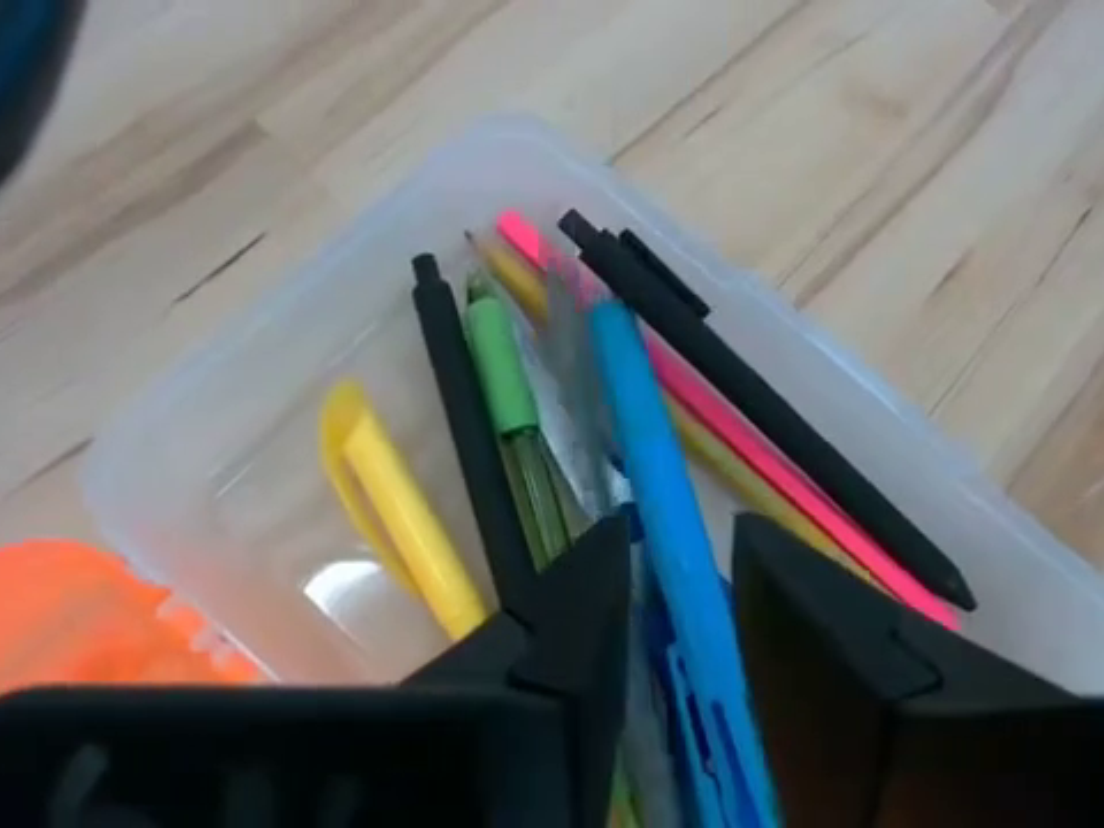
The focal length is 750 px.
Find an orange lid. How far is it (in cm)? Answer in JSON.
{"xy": [47, 617], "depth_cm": 14.9}
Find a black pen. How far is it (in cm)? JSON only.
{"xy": [640, 288], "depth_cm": 18.3}
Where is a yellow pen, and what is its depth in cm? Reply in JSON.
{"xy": [364, 463], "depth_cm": 17.1}
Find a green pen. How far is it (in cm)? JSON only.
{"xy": [486, 320], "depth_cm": 18.6}
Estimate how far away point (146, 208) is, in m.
0.199
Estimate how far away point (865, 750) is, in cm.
6.2
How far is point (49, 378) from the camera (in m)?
0.184
